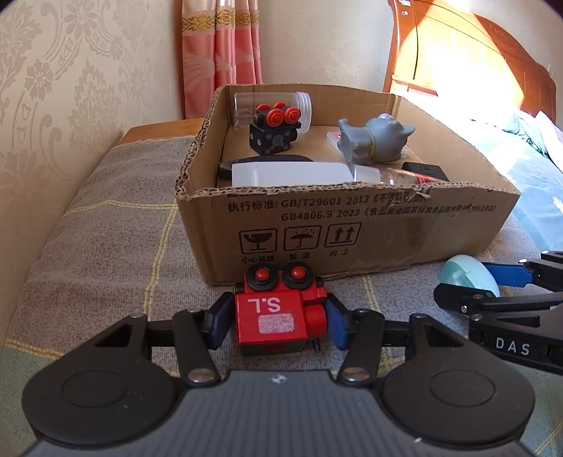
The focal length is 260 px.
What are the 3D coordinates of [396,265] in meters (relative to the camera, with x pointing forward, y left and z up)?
(0.181, -0.087, -0.022)

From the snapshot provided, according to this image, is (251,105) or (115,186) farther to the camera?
(251,105)

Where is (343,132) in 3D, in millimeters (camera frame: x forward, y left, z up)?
(234, -62, 100)

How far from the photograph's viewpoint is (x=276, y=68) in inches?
44.74

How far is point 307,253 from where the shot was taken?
157 millimetres

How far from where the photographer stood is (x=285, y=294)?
0.134m

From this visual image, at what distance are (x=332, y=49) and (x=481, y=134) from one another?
84.1 cm

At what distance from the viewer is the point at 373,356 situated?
6.8 cm

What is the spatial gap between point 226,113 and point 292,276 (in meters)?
0.253

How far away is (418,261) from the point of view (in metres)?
0.181

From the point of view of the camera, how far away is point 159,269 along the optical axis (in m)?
0.179

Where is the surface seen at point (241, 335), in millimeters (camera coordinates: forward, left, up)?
(119, 18, -48)

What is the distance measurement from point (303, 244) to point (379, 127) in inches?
6.21

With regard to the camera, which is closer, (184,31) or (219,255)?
(219,255)

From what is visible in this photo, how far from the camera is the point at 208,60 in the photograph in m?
0.624

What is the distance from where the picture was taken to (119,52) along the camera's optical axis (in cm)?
29.5

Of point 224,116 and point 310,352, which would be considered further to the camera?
point 224,116

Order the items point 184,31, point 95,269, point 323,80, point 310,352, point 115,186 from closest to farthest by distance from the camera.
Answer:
point 310,352
point 95,269
point 115,186
point 184,31
point 323,80

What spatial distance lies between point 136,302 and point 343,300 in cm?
14.3

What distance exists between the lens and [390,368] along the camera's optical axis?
0.444 feet

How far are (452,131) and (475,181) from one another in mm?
65

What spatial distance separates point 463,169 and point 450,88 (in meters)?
1.246

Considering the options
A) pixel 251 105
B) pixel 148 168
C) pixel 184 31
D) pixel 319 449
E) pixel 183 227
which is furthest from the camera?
pixel 184 31
